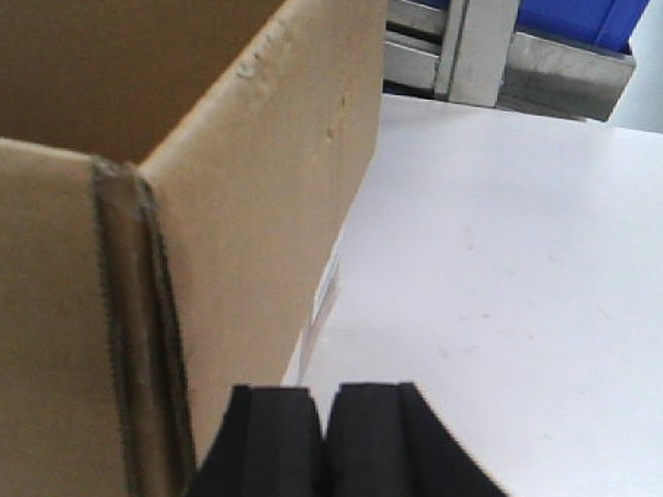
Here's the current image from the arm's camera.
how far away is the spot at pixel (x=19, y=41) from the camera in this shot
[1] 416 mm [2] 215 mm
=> 1
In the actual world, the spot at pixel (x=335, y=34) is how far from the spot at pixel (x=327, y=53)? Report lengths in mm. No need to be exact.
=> 11 mm
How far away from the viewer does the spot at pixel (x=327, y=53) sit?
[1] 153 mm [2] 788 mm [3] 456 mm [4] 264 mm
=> 4
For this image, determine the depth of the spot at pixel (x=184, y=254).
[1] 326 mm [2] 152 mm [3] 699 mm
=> 2
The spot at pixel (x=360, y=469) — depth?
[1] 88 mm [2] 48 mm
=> 1
